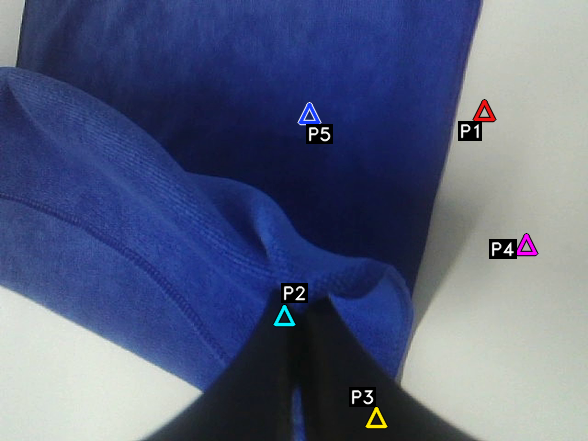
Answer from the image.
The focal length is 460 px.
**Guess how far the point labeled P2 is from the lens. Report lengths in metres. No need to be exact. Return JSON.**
{"value_m": 0.10}

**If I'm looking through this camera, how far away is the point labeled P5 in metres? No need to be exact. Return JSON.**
{"value_m": 0.24}

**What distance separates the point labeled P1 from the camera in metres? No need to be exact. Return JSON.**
{"value_m": 0.22}

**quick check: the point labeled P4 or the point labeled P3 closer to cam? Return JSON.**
{"value": "point labeled P3"}

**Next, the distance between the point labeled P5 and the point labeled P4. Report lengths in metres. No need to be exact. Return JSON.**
{"value_m": 0.12}

